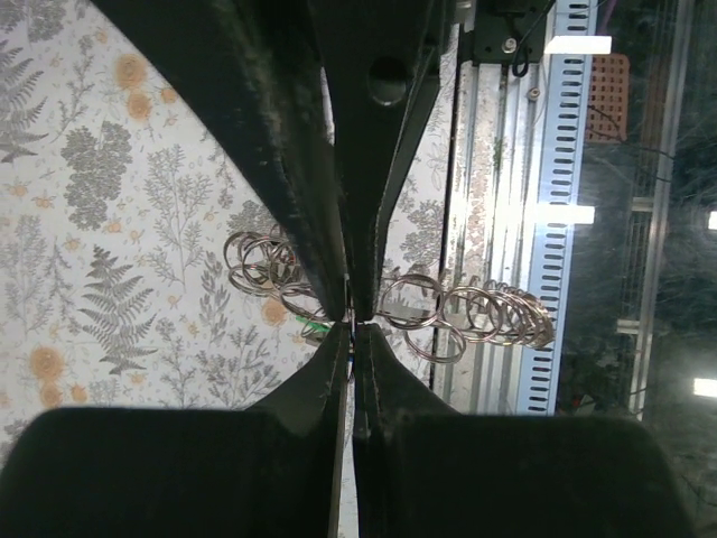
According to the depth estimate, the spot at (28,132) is 0.51 meters from the camera.
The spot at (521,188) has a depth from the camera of 0.45 meters.
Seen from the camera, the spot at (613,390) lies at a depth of 0.46 meters.
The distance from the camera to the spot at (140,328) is 0.51 meters.
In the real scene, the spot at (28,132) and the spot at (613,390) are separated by 0.73 meters, point to point.
